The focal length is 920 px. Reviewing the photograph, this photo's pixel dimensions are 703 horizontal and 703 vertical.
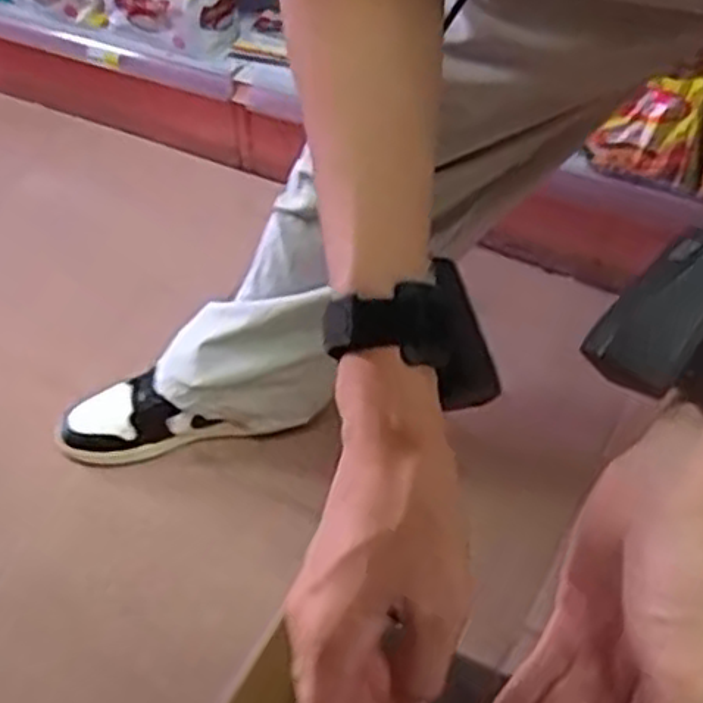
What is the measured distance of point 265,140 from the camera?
4.194 ft

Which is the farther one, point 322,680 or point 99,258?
point 99,258

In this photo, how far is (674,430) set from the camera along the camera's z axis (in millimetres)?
377

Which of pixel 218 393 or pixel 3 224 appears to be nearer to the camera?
pixel 218 393

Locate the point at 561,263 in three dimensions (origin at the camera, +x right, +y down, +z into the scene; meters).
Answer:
(0.262, -0.111, 1.168)

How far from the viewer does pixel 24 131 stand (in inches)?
56.39

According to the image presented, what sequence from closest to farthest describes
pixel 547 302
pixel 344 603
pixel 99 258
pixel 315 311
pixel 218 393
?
1. pixel 344 603
2. pixel 315 311
3. pixel 218 393
4. pixel 547 302
5. pixel 99 258

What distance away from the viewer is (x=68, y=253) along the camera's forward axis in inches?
54.28

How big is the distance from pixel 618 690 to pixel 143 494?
0.660 m

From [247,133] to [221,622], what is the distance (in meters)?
0.693

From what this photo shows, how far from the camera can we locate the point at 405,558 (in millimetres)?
363

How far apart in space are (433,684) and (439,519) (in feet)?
0.217

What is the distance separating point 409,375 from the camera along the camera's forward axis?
0.383 m

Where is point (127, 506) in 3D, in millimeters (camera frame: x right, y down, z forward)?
(-238, 165, 965)

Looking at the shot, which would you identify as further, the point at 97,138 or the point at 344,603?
the point at 97,138

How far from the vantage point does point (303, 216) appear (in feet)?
2.737

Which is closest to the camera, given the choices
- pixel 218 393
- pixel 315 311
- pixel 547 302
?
pixel 315 311

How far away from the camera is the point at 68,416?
0.987 meters

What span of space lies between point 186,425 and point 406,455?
2.107ft

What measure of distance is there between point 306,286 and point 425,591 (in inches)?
20.84

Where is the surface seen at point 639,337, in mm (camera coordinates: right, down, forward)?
(112, -6, 367)

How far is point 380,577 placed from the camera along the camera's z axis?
362 mm

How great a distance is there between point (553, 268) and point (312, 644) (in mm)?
884
